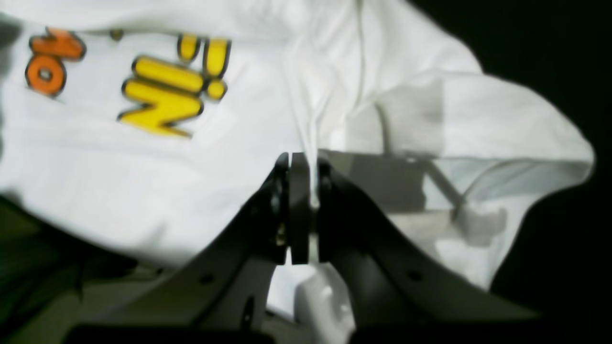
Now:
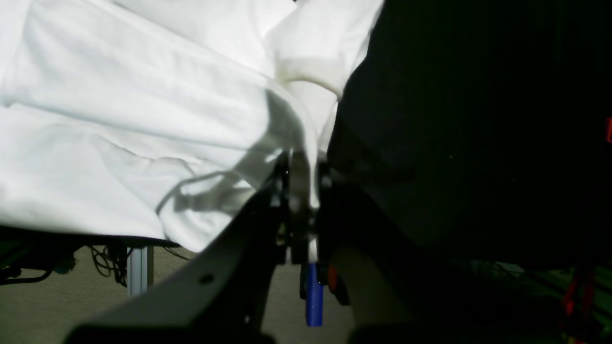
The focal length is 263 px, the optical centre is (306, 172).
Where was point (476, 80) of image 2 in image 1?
out of view
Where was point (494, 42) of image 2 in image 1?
out of view
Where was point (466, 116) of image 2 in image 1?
out of view
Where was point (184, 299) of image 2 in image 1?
on the gripper
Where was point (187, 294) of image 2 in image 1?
on the gripper
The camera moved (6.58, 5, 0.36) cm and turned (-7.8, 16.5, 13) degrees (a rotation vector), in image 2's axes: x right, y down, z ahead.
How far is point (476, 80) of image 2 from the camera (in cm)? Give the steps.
Same point in image 1: out of view, so can't triangulate
Depth by eye ≈ 26.4 cm
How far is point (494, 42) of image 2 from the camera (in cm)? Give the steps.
Same point in image 1: out of view, so can't triangulate
Depth by eye ≈ 26.3 cm
